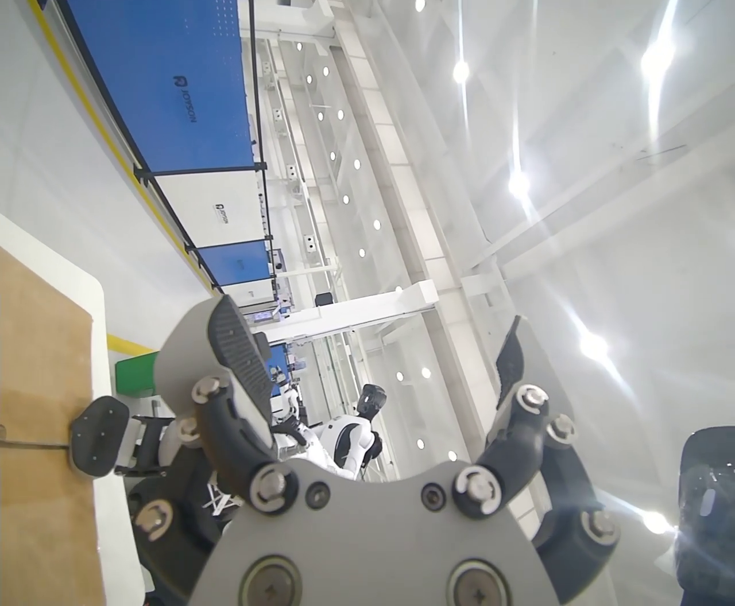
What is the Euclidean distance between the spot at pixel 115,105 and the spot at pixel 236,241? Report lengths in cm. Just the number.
209.5
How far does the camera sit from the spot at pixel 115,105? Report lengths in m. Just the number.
1.805
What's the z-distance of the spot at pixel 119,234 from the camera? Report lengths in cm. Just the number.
196.8
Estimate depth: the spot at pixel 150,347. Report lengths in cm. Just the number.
215.9
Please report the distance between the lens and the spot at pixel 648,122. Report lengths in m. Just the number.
2.825
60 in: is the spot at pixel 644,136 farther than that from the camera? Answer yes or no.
yes
